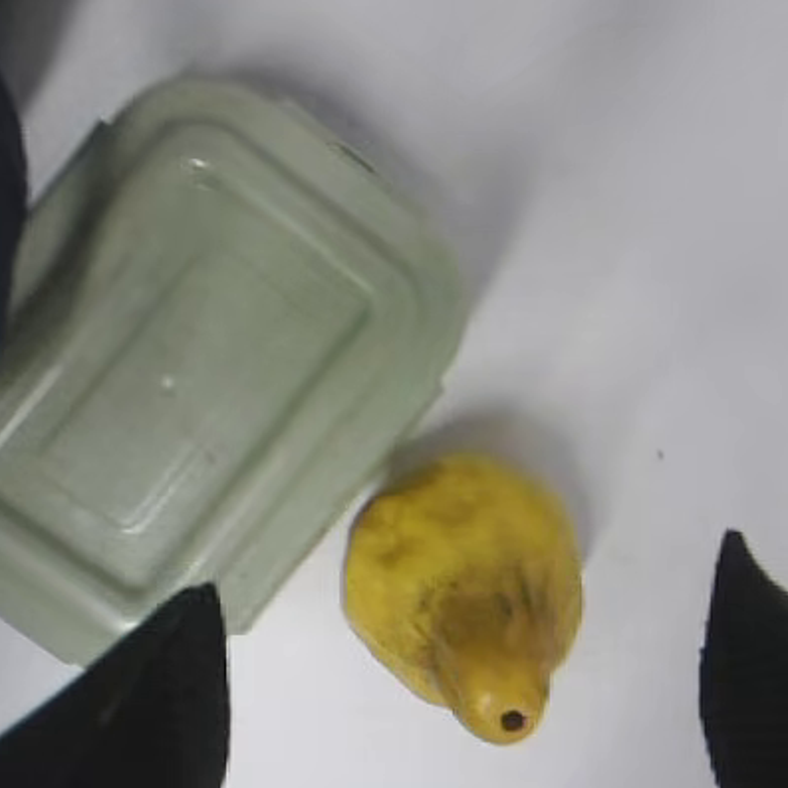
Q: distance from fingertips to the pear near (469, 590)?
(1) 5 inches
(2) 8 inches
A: (1) 5 inches
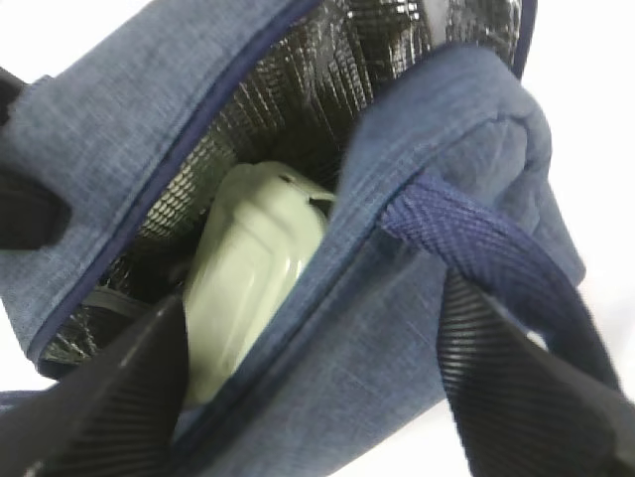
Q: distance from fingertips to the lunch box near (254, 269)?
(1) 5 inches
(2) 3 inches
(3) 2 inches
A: (2) 3 inches
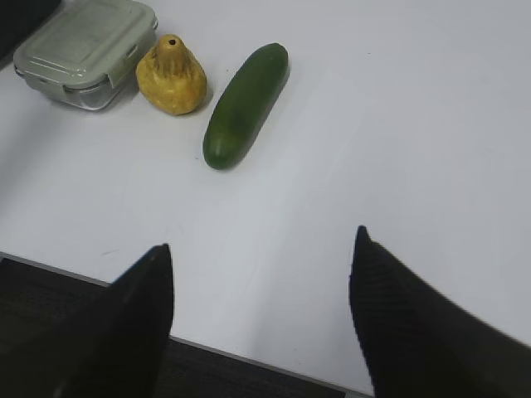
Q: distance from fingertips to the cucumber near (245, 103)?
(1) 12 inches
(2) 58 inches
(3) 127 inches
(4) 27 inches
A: (1) 12 inches
